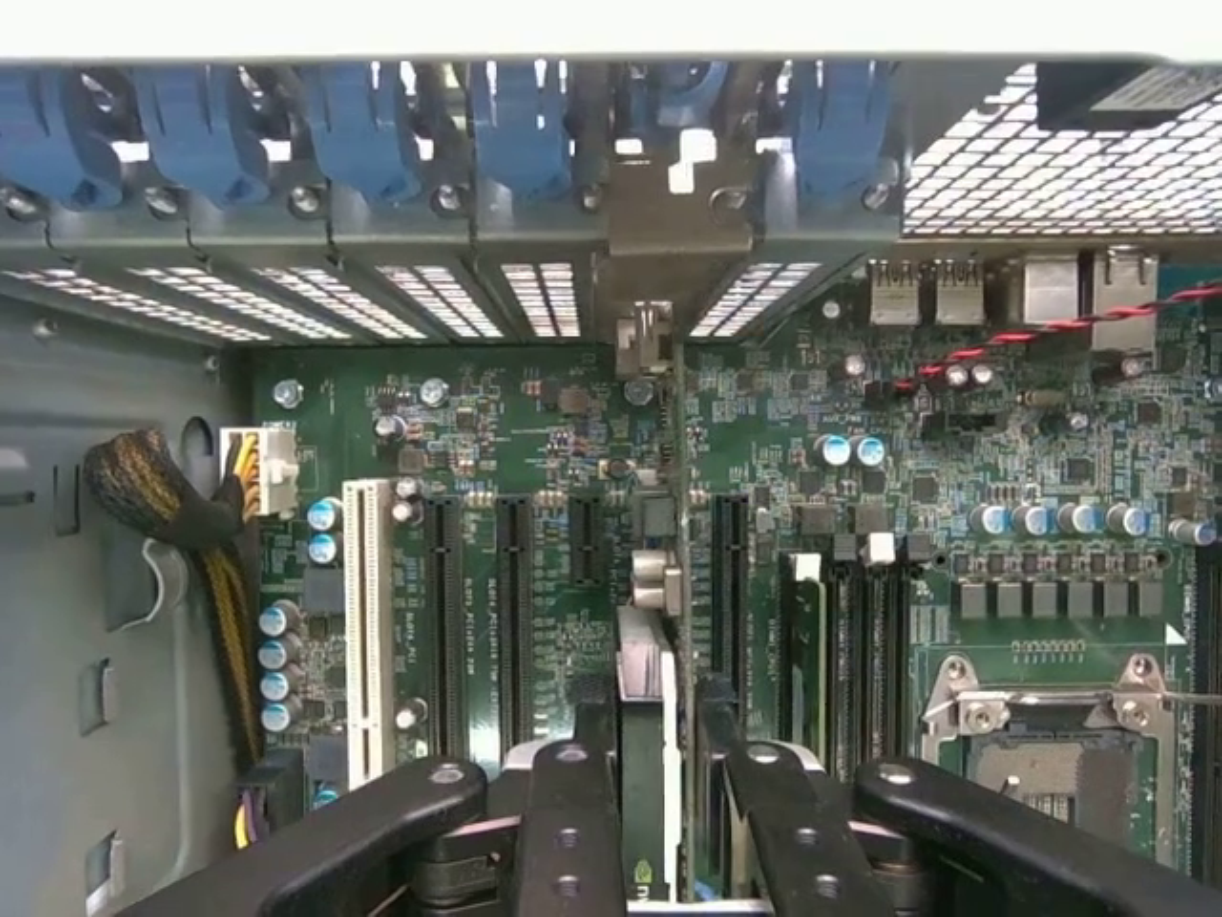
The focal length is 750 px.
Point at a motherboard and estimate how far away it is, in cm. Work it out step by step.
Location: (944, 568)
Edge pixels: (286, 518), (1200, 587)
Size in the image = sqrt((1200 - 286)^2 + (587 - 518)^2) = 917 px
Actual size: about 26.8 cm
Depth = focal length * actual size / size in the image = 750 * 26.8 / 917 = 21.9 cm
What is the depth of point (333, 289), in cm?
13.7
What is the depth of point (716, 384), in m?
0.217
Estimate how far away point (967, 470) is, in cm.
21.8
